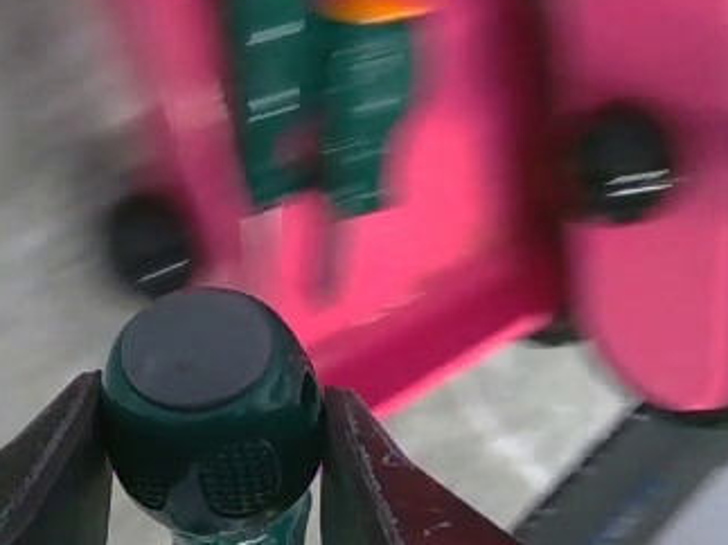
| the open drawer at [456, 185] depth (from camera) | 301 mm |
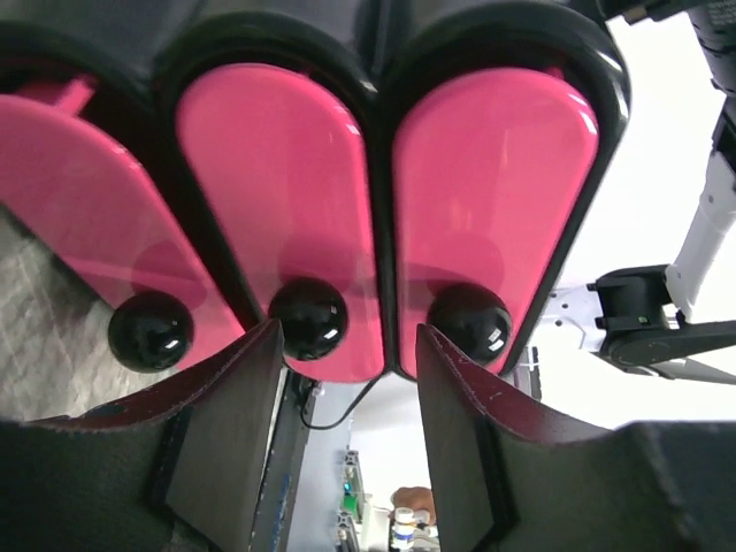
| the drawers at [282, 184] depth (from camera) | 119 mm |
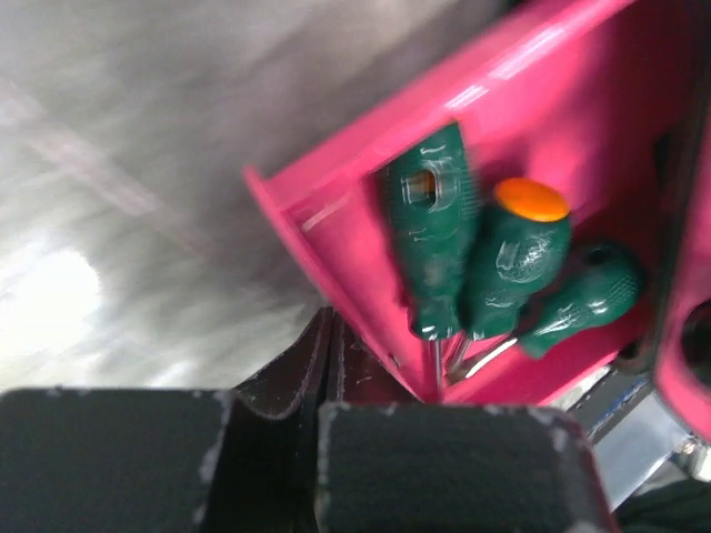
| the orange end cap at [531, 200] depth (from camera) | 126 mm |
